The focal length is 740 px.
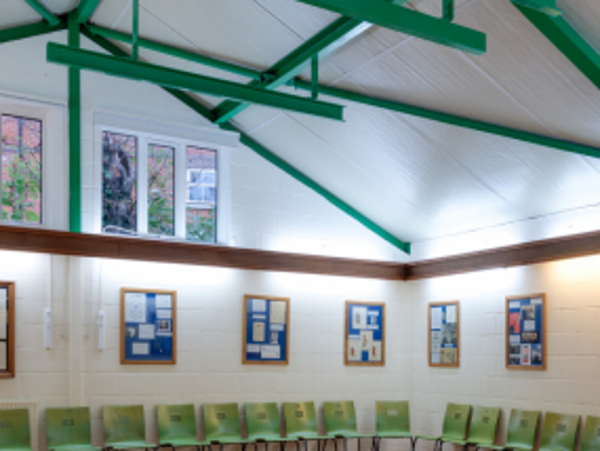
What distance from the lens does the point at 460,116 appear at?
7125mm

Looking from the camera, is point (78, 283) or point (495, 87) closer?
point (495, 87)

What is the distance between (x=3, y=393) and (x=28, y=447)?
2.18 ft

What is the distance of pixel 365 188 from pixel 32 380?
438 cm

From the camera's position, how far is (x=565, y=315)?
767 centimetres

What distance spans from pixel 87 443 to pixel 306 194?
13.2 feet

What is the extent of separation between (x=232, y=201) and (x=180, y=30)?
7.13 feet

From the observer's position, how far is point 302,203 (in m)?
9.59

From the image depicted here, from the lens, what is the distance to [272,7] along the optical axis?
6.72 meters

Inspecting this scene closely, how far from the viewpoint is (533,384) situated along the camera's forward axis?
790 centimetres

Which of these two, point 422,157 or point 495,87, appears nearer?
point 495,87

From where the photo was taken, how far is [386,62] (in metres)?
6.86

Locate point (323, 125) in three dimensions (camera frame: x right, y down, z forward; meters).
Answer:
(0.28, -1.03, 8.41)

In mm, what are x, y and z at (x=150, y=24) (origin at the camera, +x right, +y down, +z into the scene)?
(-1428, -1887, 7846)

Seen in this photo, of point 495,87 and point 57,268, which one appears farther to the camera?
point 57,268

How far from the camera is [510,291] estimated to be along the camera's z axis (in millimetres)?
8439

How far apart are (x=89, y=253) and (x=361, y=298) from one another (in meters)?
3.54

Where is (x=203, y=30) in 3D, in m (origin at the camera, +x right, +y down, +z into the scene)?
(-0.89, -1.77, 7.55)

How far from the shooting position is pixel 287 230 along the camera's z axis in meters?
9.44

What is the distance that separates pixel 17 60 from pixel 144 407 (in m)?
3.84

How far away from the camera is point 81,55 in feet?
19.0
